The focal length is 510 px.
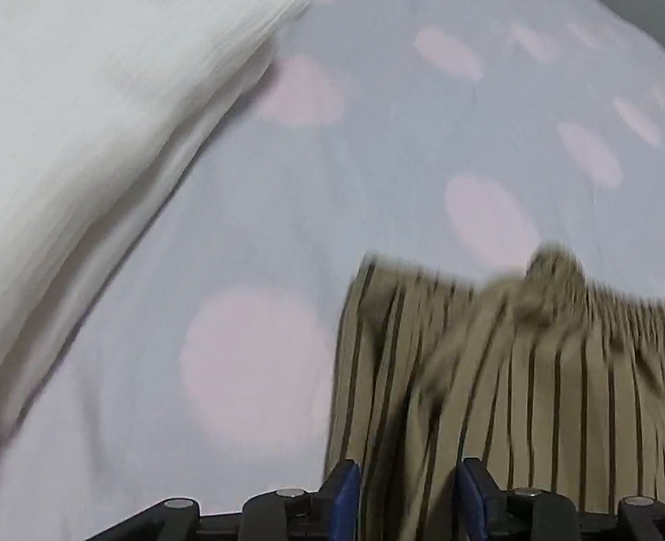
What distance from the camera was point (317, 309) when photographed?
0.236 meters

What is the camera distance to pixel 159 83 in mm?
201

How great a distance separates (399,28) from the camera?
0.423m

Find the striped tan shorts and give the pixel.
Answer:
(562,413)

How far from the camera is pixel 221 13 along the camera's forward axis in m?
0.233

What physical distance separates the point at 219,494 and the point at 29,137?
0.498 ft

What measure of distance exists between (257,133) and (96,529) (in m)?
0.223

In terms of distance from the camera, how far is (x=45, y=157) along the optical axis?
15.8 centimetres

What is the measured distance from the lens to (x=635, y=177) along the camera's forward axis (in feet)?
1.345

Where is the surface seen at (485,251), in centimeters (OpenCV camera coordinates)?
(8.8, -1.2, 28.7)

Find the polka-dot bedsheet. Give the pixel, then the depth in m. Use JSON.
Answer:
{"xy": [480, 118], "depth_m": 0.371}

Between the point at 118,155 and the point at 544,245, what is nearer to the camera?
the point at 118,155

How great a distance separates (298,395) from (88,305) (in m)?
0.101

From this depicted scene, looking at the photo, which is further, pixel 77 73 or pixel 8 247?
pixel 77 73

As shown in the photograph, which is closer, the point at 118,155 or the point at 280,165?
the point at 118,155

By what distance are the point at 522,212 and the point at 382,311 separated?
14.7cm

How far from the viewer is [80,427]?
0.177 meters

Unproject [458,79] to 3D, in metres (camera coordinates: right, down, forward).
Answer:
(0.098, -0.161, 0.395)

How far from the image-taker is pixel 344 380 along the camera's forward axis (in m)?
0.213
